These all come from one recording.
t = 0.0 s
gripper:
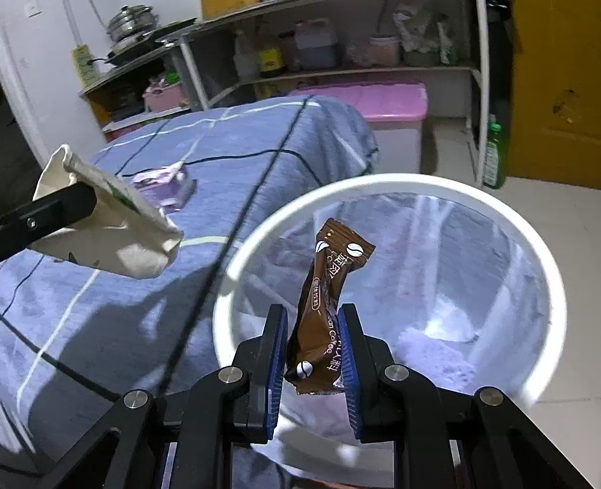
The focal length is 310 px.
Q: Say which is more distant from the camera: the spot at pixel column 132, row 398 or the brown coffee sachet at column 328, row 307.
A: The brown coffee sachet at column 328, row 307 is farther.
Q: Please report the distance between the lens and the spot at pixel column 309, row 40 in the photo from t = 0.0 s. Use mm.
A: That's 1040 mm.
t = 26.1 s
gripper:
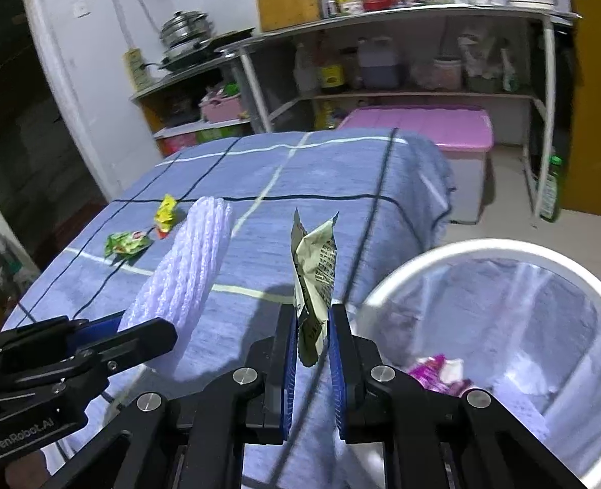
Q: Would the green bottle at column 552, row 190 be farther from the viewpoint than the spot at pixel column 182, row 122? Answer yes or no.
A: No.
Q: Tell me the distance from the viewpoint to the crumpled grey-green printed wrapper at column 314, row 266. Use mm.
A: Roughly 148 mm.
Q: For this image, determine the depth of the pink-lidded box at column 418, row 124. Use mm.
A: It's roughly 941 mm from the lens.
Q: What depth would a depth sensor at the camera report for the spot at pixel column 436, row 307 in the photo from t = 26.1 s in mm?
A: Somewhere near 283 mm.
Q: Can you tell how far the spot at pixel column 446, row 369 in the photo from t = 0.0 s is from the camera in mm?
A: Approximately 226 mm.
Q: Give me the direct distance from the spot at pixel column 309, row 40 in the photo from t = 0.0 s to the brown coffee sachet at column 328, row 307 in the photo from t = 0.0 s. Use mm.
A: Looks like 1238 mm.
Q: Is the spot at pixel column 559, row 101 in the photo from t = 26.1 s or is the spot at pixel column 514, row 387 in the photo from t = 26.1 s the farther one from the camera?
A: My answer is the spot at pixel column 559, row 101 in the photo from t = 26.1 s.
